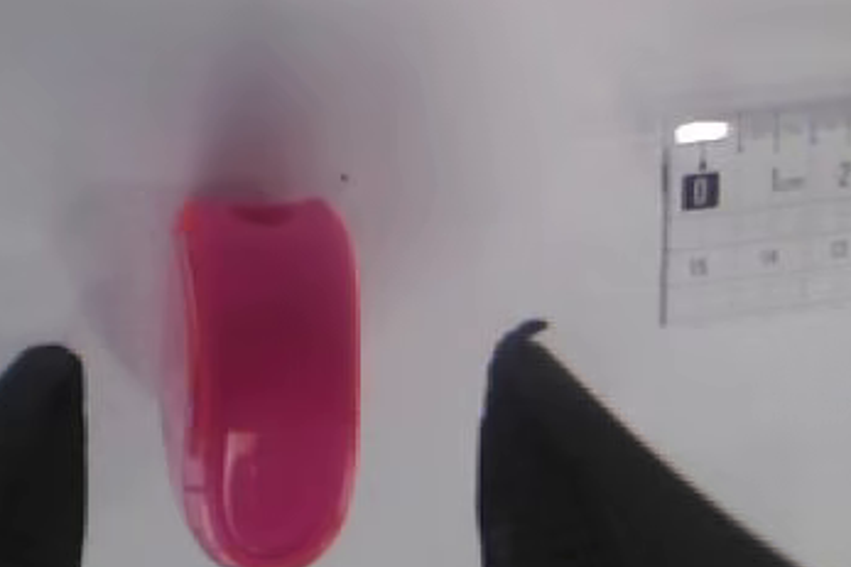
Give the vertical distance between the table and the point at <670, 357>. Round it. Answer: Its height is 0 cm.
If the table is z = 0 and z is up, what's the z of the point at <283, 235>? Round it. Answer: Its height is 2 cm.
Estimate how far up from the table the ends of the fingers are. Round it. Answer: I'd estimate 4 cm.
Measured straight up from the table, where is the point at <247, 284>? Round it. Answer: Its height is 3 cm.
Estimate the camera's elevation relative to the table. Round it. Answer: The camera is at 15 cm.
